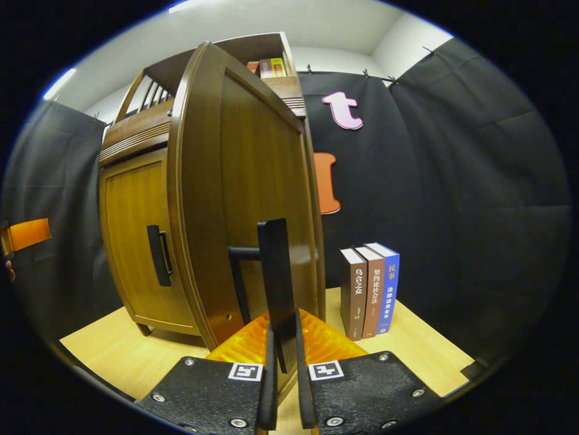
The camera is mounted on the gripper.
How far is point column 263, row 214 away from point column 422, row 217? I need it in mm. A rough figure will do. Just the number.
1020
How far is point column 360, row 149 away from point column 259, row 181? I need it in mm. A rough figure will do. Just the number.
861
How far is point column 290, row 150 away from point column 167, row 110? I need it in mm. A rough figure will do. Just the number.
367
Please report the distance between the lens and point column 290, row 150. I need it in mm. A rough figure will do. Just the number.
302
Say the depth of point column 329, row 184. I need it in mm. A rough figure will do. Just the number.
882
